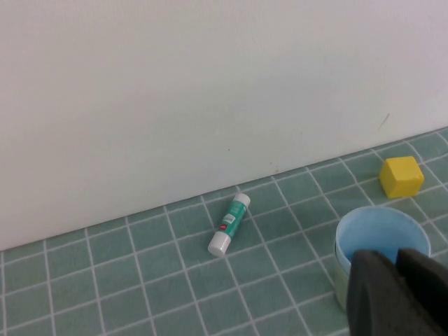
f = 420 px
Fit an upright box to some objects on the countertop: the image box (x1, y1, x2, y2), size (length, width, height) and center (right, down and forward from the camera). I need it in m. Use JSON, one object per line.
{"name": "green glue stick", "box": [208, 193, 251, 257], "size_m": [0.083, 0.019, 0.020], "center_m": [0.008, 0.069, 0.501]}
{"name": "yellow block", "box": [379, 156, 424, 198], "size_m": [0.038, 0.033, 0.039], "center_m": [0.213, 0.015, 0.521]}

